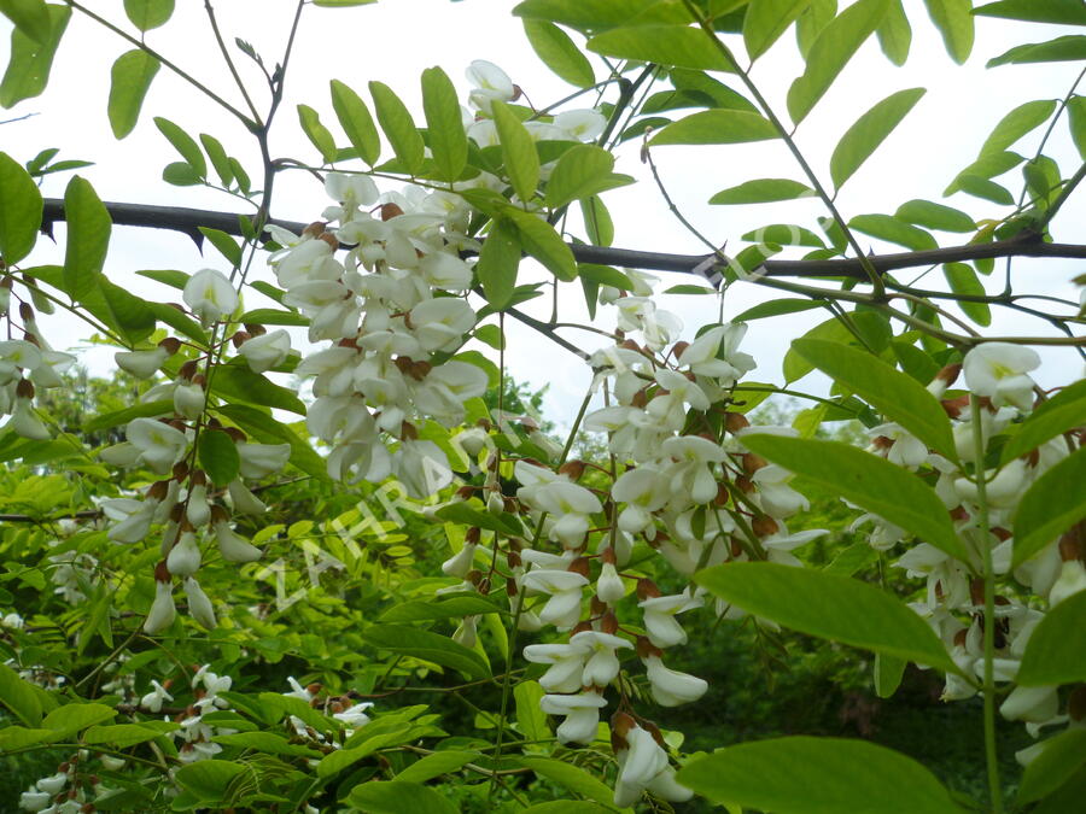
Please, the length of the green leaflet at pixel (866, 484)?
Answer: 4.6 cm.
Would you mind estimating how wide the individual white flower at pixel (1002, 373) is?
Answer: 1.5 cm.
